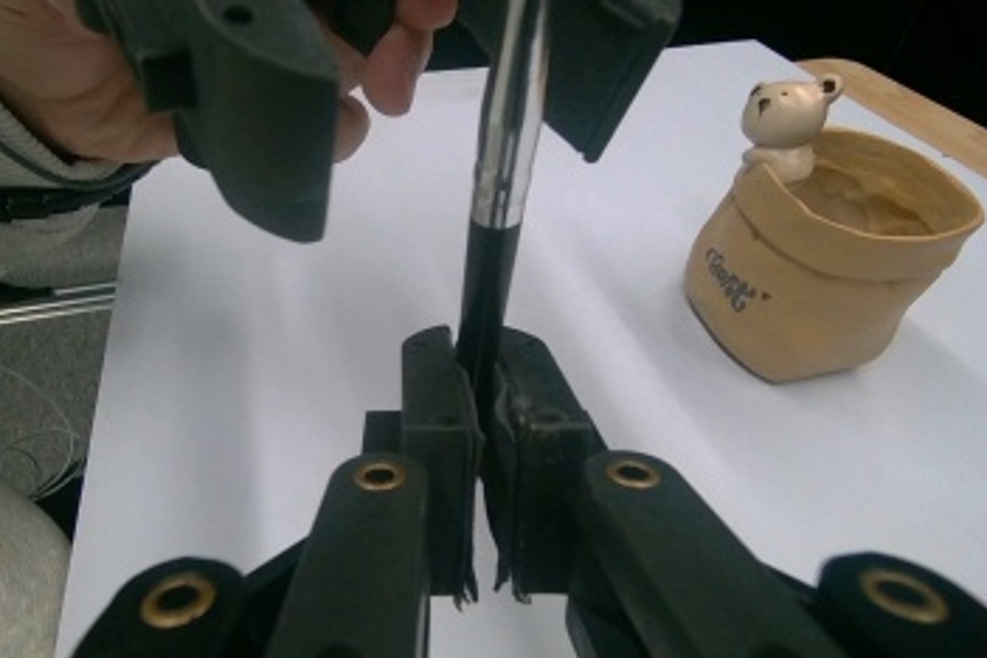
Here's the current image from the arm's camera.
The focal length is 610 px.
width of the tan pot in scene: 0.075 m.
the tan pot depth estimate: 0.206 m.
